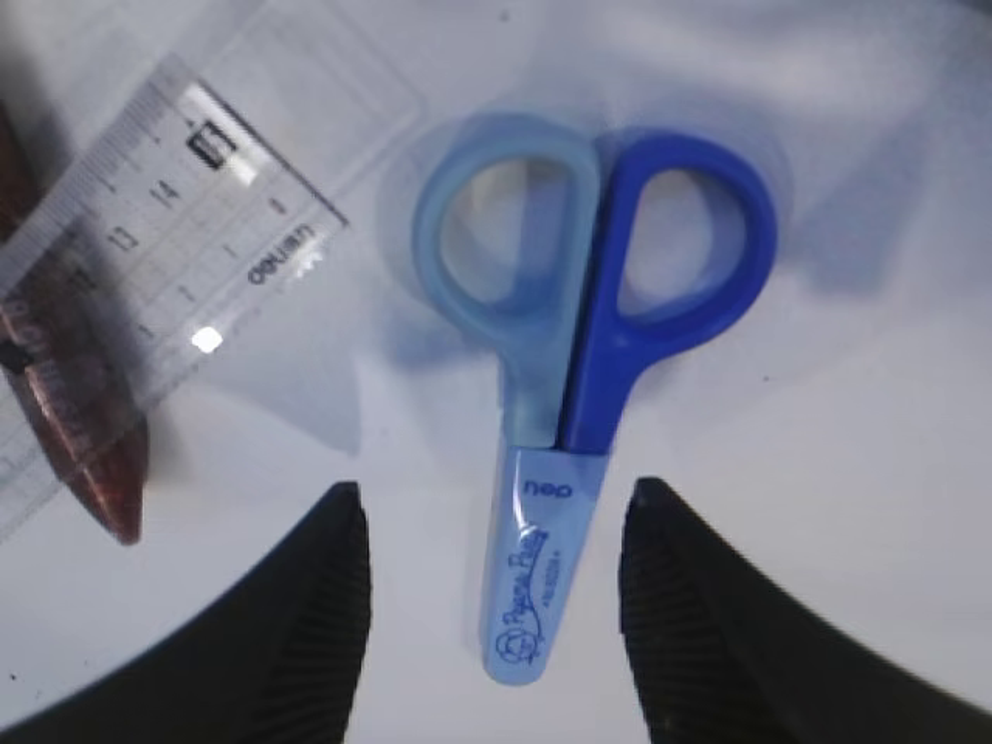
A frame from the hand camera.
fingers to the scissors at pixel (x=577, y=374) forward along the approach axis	0.01 m
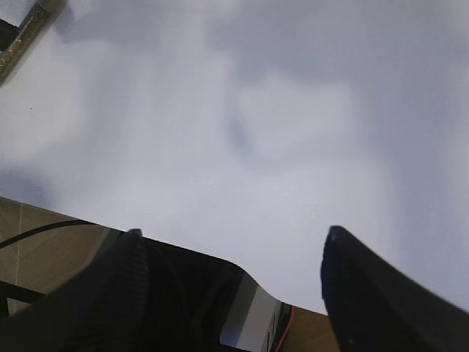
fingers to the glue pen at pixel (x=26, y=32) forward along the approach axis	0.25 m
